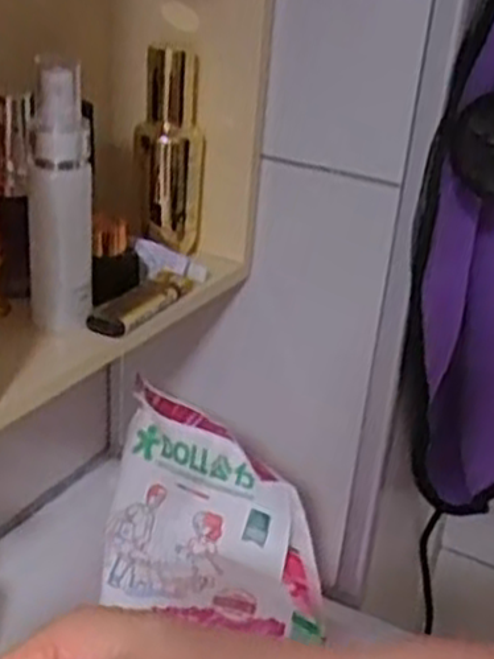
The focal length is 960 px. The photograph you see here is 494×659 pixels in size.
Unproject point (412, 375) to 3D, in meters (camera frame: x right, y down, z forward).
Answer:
(0.105, 0.030, 0.617)

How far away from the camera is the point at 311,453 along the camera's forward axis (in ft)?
2.197

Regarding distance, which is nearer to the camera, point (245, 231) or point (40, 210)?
point (40, 210)

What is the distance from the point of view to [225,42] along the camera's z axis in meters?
0.580

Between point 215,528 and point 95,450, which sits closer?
point 215,528

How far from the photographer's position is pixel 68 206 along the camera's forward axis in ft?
1.623

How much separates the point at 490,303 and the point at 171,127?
0.804 feet

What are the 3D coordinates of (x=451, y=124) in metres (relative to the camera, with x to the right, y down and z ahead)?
(0.109, -0.109, 0.539)

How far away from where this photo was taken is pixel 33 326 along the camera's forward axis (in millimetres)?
526

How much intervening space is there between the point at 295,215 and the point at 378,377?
4.50 inches

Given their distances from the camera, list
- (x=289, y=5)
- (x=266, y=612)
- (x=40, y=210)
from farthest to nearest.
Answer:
(x=266, y=612) > (x=289, y=5) > (x=40, y=210)

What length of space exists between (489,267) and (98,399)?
0.313 meters

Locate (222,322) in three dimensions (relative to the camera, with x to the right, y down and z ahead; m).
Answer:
(-0.016, -0.004, 0.648)

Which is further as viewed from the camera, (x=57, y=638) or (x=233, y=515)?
(x=233, y=515)

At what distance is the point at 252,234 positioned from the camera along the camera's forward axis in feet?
2.026

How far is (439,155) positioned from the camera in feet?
1.783

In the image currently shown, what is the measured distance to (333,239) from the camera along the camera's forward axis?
23.32 inches

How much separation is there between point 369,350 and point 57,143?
0.237m

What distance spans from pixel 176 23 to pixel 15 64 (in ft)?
0.342

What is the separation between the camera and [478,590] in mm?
915

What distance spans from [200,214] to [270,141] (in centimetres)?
6.3

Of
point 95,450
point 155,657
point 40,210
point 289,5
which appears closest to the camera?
point 155,657

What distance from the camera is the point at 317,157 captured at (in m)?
0.593
